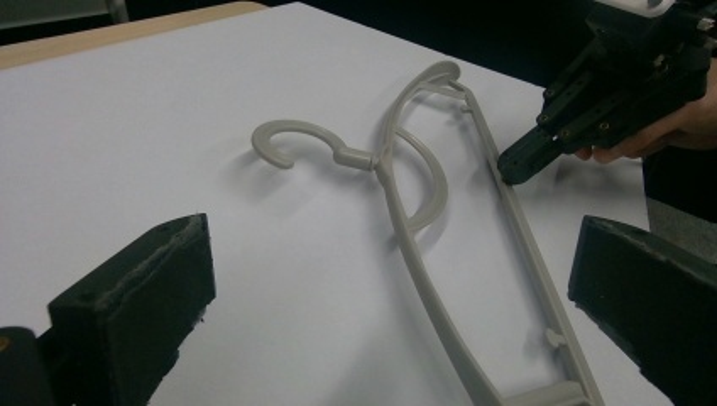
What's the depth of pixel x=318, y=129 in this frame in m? 0.294
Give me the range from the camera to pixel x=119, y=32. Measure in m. 0.434
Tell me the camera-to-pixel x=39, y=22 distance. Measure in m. 1.389
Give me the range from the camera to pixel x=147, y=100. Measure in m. 0.302
